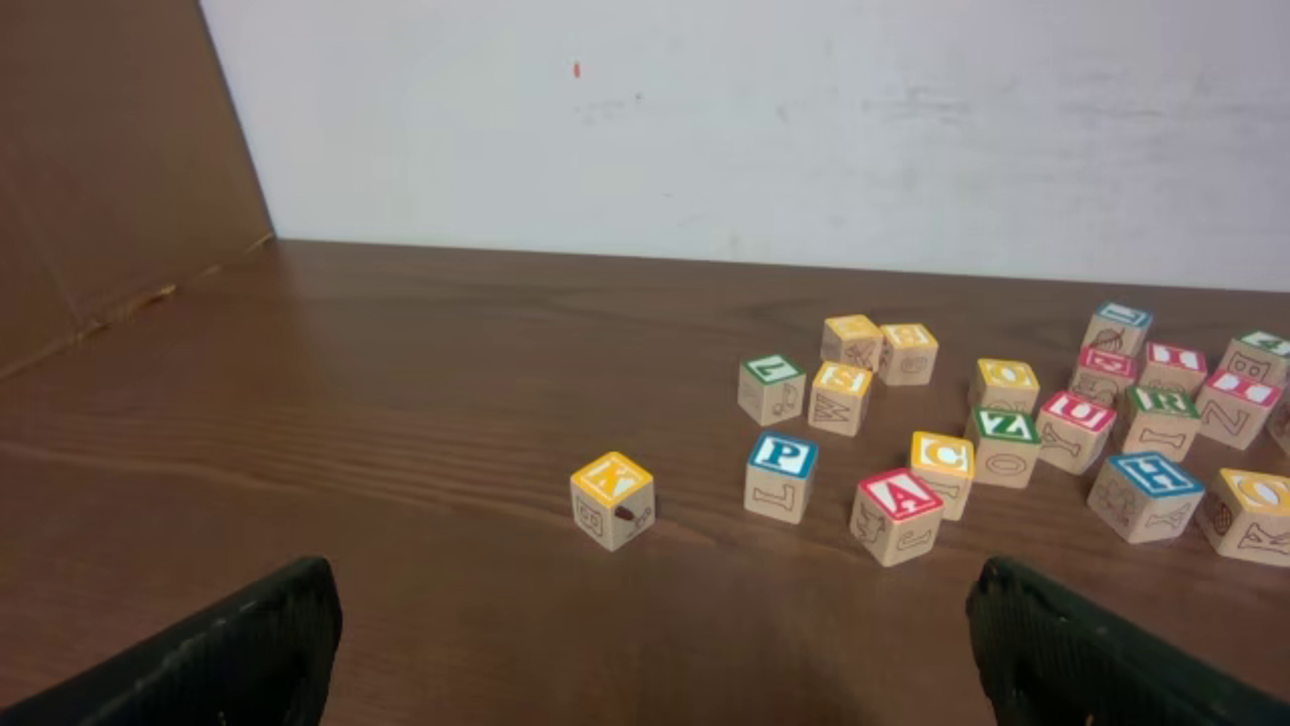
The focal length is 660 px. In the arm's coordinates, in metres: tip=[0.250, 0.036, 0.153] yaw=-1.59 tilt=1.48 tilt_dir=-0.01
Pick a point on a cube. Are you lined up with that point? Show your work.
Cube: at (897, 507)
Going straight down, the gripper lands: below the image
Error right in the image ~ 0.112 m
Error up in the image ~ 0.156 m
Image right, in the arm's axes = (cos(yaw), sin(yaw)) = (cos(-1.59), sin(-1.59)) = (-0.019, -1.000)
Image up, in the arm's axes = (-sin(yaw), cos(yaw)) = (1.000, -0.019)
Move = error right * image right + error up * image up = 0.112 * (-0.019, -1.000) + 0.156 * (1.000, -0.019) = (0.154, -0.115) m
Target = tip + move = (0.250, 0.036) + (0.154, -0.115) = (0.404, -0.079) m
Length of the move = sqrt(0.154**2 + (-0.115)**2) = 0.192 m
Lined up (within 0.02 m)? 0.192 >= 0.02, so no
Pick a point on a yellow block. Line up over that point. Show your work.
Yellow block: at (611, 476)
Going straight down, the gripper lands: below the image
Error right in the image ~ -0.019 m
Error up in the image ~ 0.180 m
Image right, in the arm's axes = (cos(yaw), sin(yaw)) = (cos(-1.59), sin(-1.59)) = (-0.019, -1.000)
Image up, in the arm's axes = (-sin(yaw), cos(yaw)) = (1.000, -0.019)
Move = error right * image right + error up * image up = -0.019 * (-0.019, -1.000) + 0.180 * (1.000, -0.019) = (0.180, 0.016) m
Target = tip + move = (0.250, 0.036) + (0.180, 0.016) = (0.430, 0.052) m
Length of the move = sqrt(0.180**2 + 0.016**2) = 0.181 m
Already lined up (within 0.02 m)? 0.181 >= 0.02, so no
